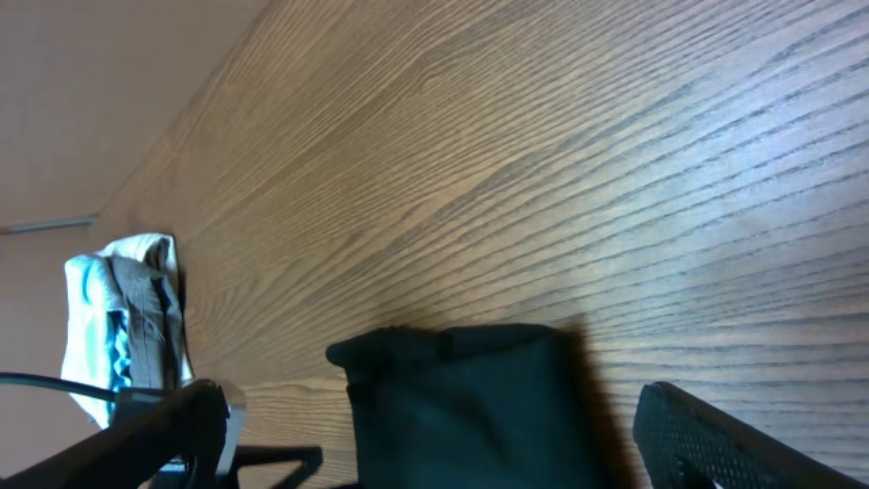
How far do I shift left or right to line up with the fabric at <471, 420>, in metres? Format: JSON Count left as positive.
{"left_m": -0.025}
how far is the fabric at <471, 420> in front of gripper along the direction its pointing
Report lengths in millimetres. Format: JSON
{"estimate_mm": 137}
